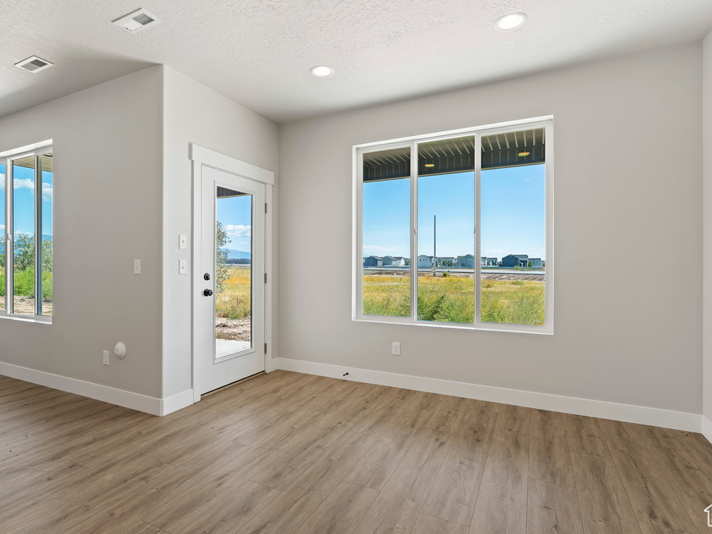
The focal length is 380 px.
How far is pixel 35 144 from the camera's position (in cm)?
382

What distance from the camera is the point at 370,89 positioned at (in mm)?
3557

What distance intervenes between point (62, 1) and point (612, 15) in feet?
11.3

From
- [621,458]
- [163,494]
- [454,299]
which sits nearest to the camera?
[163,494]

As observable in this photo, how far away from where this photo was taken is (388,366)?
389cm

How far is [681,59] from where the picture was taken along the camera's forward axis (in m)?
2.94

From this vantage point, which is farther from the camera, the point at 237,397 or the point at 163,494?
the point at 237,397

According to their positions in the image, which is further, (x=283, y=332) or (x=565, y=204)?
(x=283, y=332)

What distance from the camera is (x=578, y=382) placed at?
3191 millimetres

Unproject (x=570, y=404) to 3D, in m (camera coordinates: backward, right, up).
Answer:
(-3.20, 1.75, -1.12)

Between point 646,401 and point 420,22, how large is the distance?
3227mm

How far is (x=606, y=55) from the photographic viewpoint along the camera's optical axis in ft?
10.00

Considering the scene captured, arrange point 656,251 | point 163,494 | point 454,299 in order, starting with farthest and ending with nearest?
point 454,299 → point 656,251 → point 163,494

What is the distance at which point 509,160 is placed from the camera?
11.7 feet

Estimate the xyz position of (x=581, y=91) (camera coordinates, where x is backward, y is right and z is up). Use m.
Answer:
(-3.19, 1.83, 1.43)

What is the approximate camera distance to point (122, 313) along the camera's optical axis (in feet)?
10.5

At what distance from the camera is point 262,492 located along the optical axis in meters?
2.02

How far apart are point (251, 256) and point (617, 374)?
3.45 metres

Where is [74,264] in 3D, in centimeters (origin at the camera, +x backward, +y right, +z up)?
(-350, -268, 2)

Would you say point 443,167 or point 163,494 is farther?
point 443,167

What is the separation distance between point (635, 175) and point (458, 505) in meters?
2.74

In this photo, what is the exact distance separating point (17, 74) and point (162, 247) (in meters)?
1.99

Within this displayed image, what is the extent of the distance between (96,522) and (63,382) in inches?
95.5
